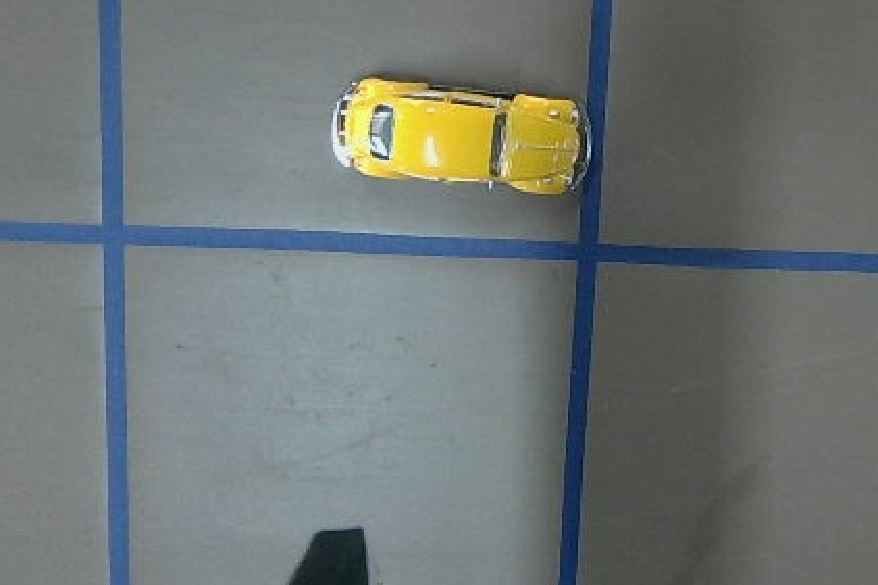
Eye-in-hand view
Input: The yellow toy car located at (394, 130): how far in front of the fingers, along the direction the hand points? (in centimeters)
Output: Approximately 30.1cm
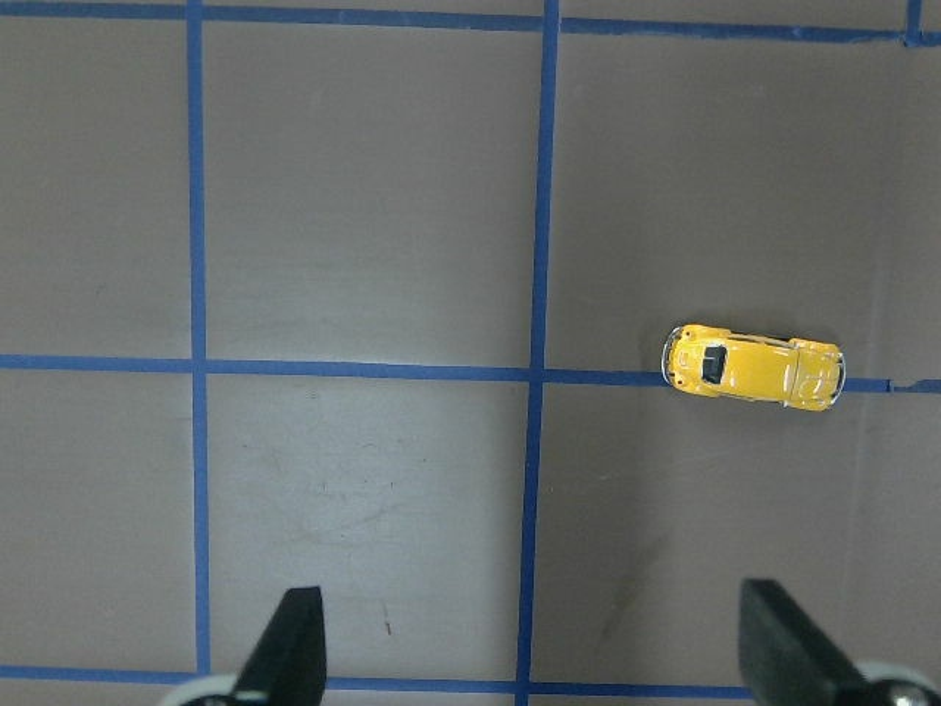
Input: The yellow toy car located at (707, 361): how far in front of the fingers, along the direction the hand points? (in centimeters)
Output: Approximately 30.1cm
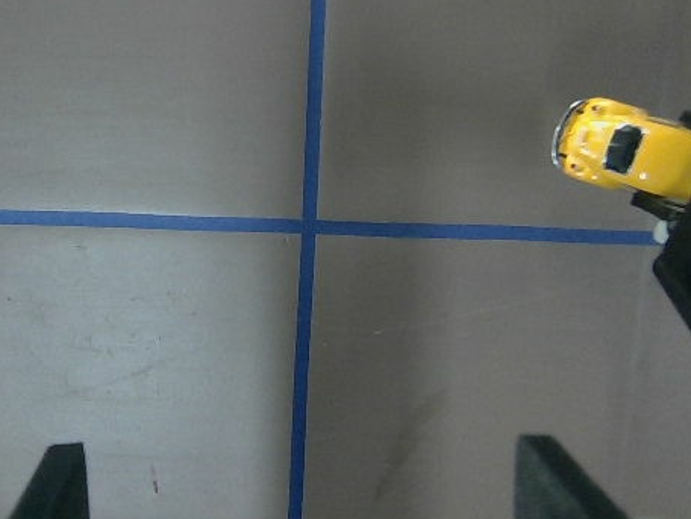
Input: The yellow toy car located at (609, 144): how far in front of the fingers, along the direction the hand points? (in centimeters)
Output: Approximately 22.1cm
